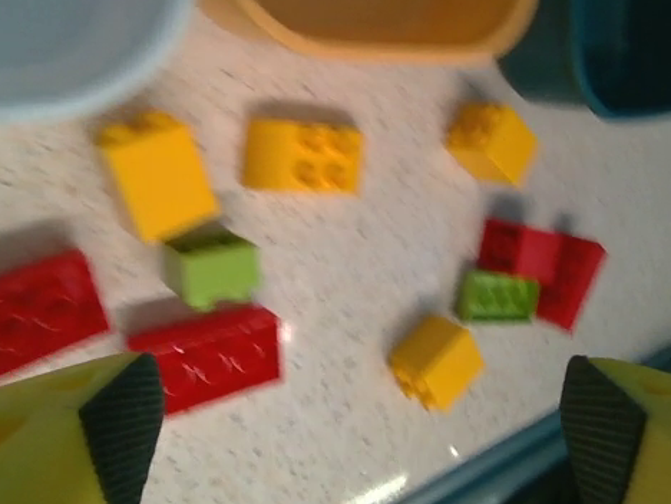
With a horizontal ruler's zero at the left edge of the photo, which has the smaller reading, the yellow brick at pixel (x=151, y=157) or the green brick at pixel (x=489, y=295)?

the yellow brick

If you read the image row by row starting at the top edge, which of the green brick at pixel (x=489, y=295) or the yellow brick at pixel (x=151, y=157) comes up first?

the yellow brick

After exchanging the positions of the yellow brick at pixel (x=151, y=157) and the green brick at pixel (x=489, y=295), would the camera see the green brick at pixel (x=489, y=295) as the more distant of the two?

no

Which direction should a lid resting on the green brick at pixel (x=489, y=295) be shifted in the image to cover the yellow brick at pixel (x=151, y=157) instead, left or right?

left

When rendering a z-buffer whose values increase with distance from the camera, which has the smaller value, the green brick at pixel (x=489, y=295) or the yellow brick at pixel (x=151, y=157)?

the yellow brick

